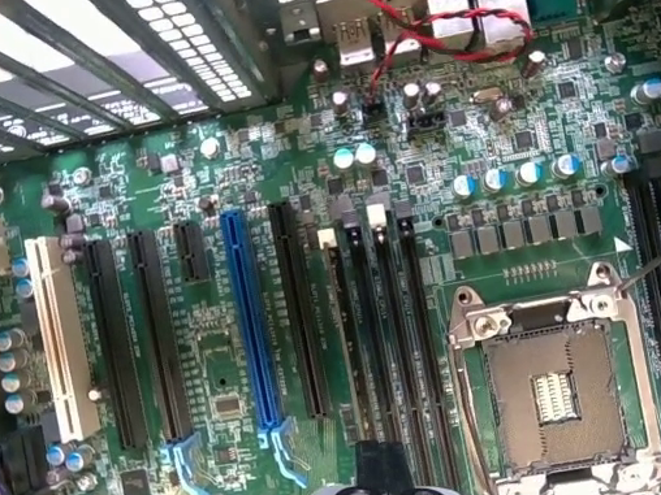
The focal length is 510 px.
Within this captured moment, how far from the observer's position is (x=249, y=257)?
21.3 centimetres

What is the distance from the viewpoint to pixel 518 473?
20.4cm

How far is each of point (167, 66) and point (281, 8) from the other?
48mm

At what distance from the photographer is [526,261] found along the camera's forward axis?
8.24 inches

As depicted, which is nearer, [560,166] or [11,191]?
[560,166]

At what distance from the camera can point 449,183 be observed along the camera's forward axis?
213 mm

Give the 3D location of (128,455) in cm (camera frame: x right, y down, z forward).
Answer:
(-8.9, 9.2, 22.2)

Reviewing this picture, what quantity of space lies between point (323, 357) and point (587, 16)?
17.9cm

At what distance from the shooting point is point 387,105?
21.6cm

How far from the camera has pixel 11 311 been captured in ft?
0.747

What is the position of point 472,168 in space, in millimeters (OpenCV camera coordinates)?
(59, -33, 212)

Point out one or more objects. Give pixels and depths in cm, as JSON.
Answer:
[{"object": "empty processor socket", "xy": [560, 393], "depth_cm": 20.6}, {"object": "motherboard", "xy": [522, 116], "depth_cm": 21.1}]

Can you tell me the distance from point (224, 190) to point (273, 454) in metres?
0.115

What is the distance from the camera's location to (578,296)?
0.665ft

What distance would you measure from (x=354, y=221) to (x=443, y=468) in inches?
4.28

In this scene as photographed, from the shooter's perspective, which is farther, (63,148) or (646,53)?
(63,148)

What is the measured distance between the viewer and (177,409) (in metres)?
0.211
